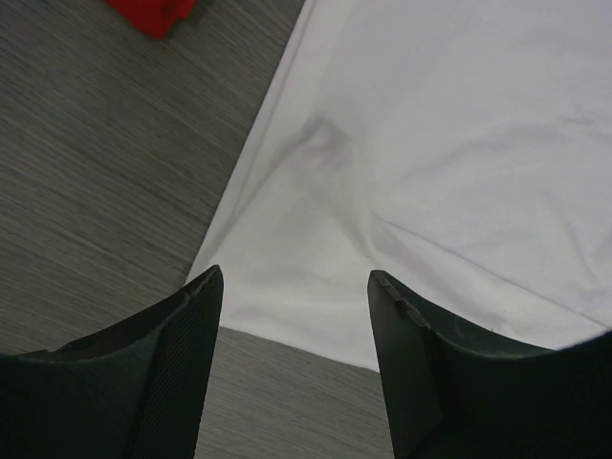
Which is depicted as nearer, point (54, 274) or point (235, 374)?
point (54, 274)

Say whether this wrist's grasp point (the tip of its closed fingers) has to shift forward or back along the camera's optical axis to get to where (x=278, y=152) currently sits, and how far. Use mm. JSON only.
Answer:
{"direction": "forward", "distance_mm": 69}

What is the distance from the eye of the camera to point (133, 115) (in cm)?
19.3

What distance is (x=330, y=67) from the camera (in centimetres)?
21.7

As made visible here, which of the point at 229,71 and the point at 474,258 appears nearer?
the point at 229,71

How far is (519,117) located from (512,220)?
0.074m

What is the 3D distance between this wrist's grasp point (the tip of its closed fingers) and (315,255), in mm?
87

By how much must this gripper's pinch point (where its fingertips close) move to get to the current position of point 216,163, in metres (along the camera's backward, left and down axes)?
(-0.061, 0.047, -0.056)

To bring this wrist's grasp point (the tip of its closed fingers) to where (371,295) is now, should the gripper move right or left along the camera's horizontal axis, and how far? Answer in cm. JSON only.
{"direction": "right", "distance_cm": 2.8}

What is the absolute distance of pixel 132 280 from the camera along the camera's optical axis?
0.210 metres

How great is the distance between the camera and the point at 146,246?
0.683ft

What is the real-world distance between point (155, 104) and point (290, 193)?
0.286 ft

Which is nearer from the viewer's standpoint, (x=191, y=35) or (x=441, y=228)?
(x=191, y=35)

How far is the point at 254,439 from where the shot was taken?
25.3cm

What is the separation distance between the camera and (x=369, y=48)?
221mm

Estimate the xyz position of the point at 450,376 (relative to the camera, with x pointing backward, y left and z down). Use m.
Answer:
(-0.071, -0.027, 0.028)

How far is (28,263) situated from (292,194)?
0.145 meters

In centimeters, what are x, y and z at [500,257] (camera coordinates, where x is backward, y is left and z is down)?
(-28.0, -14.5, 2.0)

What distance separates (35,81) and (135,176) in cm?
6.1

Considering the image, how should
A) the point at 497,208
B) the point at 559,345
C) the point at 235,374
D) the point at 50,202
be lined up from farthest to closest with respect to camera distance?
the point at 559,345, the point at 497,208, the point at 235,374, the point at 50,202

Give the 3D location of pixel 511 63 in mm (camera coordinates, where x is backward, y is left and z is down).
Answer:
(-250, -137, -113)

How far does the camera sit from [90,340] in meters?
0.080

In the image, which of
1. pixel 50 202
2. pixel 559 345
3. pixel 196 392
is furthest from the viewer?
pixel 559 345

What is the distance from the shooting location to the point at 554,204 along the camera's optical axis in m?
0.285

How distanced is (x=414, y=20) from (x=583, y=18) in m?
0.134

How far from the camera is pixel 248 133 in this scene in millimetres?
212

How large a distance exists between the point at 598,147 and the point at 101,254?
0.355 m
